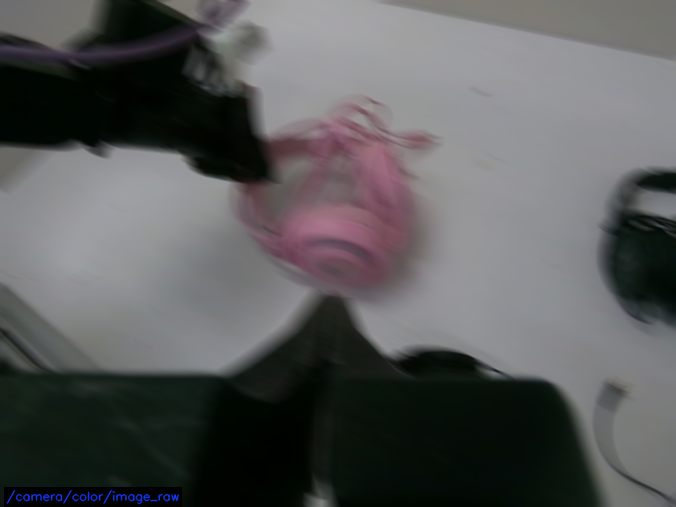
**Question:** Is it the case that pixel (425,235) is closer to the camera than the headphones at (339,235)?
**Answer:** no

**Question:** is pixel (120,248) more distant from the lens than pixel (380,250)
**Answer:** yes

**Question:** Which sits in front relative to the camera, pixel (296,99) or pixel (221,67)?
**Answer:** pixel (221,67)

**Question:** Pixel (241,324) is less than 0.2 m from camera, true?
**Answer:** no

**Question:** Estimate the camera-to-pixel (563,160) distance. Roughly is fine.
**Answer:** 0.49 m

